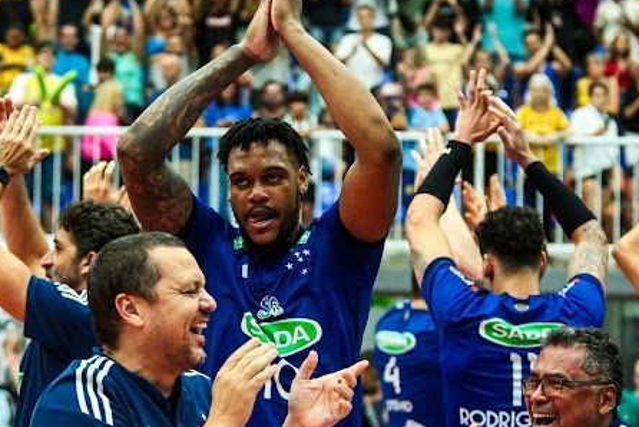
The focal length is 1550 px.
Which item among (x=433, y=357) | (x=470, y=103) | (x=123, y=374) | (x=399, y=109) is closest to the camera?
(x=123, y=374)

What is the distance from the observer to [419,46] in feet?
62.0

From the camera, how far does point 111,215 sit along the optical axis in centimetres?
673

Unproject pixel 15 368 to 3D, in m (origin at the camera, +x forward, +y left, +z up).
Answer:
(15.22, 2.98, -1.52)

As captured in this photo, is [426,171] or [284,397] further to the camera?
[426,171]

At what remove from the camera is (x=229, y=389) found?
4682mm

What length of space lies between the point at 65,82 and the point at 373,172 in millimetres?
11704

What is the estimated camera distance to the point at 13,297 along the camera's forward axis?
6.30m

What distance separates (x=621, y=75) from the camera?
62.1ft

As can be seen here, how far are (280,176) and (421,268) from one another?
5.24ft

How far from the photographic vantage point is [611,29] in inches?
788

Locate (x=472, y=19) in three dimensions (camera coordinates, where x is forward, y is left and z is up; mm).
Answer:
(19934, -1957, 2491)

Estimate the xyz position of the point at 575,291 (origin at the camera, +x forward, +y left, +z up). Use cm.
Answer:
(741, -122, -37)

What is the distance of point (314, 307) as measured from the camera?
610cm

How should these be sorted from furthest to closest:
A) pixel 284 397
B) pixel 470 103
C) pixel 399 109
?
pixel 399 109, pixel 470 103, pixel 284 397

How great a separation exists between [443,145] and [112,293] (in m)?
3.43

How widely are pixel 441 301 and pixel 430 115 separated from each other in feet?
34.0

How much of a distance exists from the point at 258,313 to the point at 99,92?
38.7 ft

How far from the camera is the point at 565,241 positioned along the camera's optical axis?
54.8 ft

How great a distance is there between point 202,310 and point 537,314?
2748 millimetres

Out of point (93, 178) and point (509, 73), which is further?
point (509, 73)

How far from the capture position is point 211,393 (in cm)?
518

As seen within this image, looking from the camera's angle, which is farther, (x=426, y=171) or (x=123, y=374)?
(x=426, y=171)
